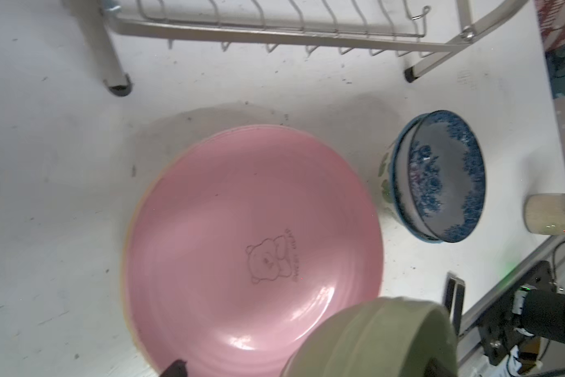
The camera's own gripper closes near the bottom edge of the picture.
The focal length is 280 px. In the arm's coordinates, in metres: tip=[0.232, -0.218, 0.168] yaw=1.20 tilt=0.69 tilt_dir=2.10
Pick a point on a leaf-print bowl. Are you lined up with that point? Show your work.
Leaf-print bowl: pixel (386, 173)
Where the gripper would land if lowered vertically: (221, 293)
Error right in the picture ≈ 0.147 m
Error up in the picture ≈ 0.096 m
Picture right, in the arm's axes = (cos(yaw), sin(yaw)) = (cos(1.20), sin(1.20)) = (0.362, 0.932)
Picture up, in the arm's axes = (-sin(yaw), cos(yaw)) = (-0.932, 0.362)
Move = error right × picture right + error up × picture up = 0.147 × (0.362, 0.932) + 0.096 × (-0.932, 0.362) = (-0.036, 0.172) m
Target = tip + move = (0.232, -0.218) + (-0.036, 0.172) = (0.196, -0.046) m
Length of the move = √((-0.036)² + 0.172²) = 0.176 m
Lined up (within 0.02 m)? 0.176 ≥ 0.02, so no
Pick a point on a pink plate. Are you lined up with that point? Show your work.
Pink plate: pixel (254, 263)
Where the gripper would land if lowered vertically: (221, 293)
Error right in the picture ≈ 0.026 m
Error up in the picture ≈ 0.021 m
Picture right, in the arm's axes = (cos(yaw), sin(yaw)) = (cos(1.20), sin(1.20)) = (0.362, 0.932)
Picture up, in the arm's axes = (-sin(yaw), cos(yaw)) = (-0.932, 0.362)
Move = error right × picture right + error up × picture up = 0.026 × (0.362, 0.932) + 0.021 × (-0.932, 0.362) = (-0.010, 0.032) m
Target = tip + move = (0.232, -0.218) + (-0.010, 0.032) = (0.222, -0.186) m
Length of the move = √((-0.010)² + 0.032²) = 0.034 m
Lined up (within 0.02 m)? 0.034 ≥ 0.02, so no
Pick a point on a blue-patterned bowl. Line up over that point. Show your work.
Blue-patterned bowl: pixel (441, 177)
Where the gripper would land if lowered vertically: (221, 293)
Error right in the picture ≈ 0.238 m
Error up in the picture ≈ 0.100 m
Picture right, in the arm's axes = (cos(yaw), sin(yaw)) = (cos(1.20), sin(1.20)) = (0.362, 0.932)
Picture up, in the arm's axes = (-sin(yaw), cos(yaw)) = (-0.932, 0.362)
Move = error right × picture right + error up × picture up = 0.238 × (0.362, 0.932) + 0.100 × (-0.932, 0.362) = (-0.007, 0.258) m
Target = tip + move = (0.232, -0.218) + (-0.007, 0.258) = (0.225, 0.040) m
Length of the move = √((-0.007)² + 0.258²) = 0.258 m
Already lined up (within 0.02 m)? 0.258 ≥ 0.02, so no
